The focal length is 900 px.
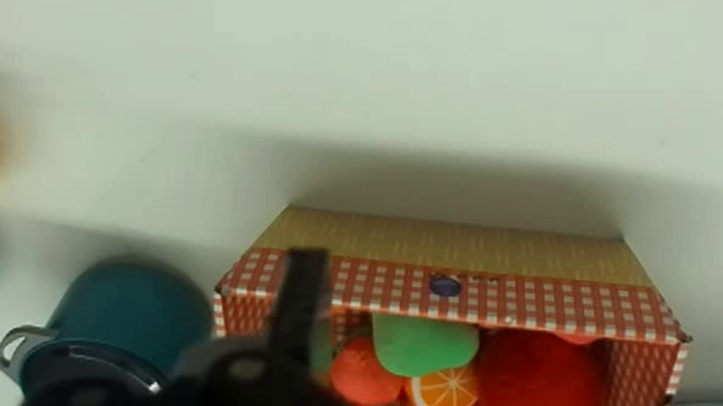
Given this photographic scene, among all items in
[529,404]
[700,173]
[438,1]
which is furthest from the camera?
[529,404]

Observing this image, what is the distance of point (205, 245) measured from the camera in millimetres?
622

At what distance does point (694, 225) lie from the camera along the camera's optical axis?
1.807 ft

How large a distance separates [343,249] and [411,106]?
96mm

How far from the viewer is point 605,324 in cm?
48.4

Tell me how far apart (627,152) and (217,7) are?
251 mm

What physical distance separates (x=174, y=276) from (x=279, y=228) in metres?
0.119

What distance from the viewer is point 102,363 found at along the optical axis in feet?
1.903

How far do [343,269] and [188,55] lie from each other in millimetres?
154

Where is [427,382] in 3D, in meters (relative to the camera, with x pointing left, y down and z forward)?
(-0.044, 0.119, 0.603)

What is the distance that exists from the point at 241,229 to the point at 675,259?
28.4 centimetres

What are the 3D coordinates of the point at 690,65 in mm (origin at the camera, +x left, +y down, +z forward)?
(-179, -75, 481)

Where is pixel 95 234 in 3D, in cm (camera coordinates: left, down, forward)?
(18.3, 2.1, 63.1)

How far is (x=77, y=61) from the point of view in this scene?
541mm

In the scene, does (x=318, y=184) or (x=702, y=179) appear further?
(x=318, y=184)

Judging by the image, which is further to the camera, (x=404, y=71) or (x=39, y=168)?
(x=39, y=168)

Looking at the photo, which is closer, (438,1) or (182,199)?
(438,1)

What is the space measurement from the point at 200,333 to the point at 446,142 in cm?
23.2

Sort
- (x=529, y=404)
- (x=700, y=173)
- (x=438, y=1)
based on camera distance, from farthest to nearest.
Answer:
1. (x=529, y=404)
2. (x=700, y=173)
3. (x=438, y=1)

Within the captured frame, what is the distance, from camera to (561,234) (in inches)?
22.48

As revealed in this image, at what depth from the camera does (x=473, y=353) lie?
56.5 centimetres

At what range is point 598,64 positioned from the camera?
1.607ft

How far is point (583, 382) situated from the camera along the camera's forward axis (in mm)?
565
